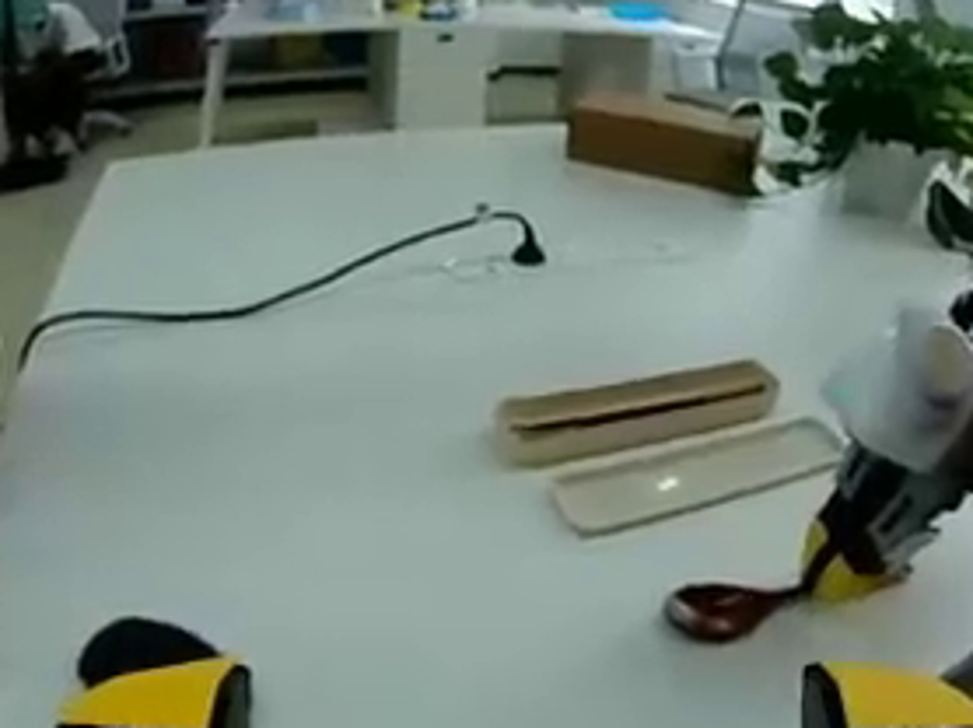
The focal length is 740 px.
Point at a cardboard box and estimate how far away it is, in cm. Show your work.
Pixel: (617, 131)
Endpoints: (567, 122), (753, 157)
Size in pixels = √((753 - 567)² + (157 - 122)²) = 189 px
Real size ≈ 30.3 cm
Depth = focal length × real size / size in pixels = 740 × 30.3 / 189 = 118.6 cm
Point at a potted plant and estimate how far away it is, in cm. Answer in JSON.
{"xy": [897, 96], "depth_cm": 102.6}
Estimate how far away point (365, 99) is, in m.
4.728
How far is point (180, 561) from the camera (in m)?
0.406
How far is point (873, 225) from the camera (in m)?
1.060
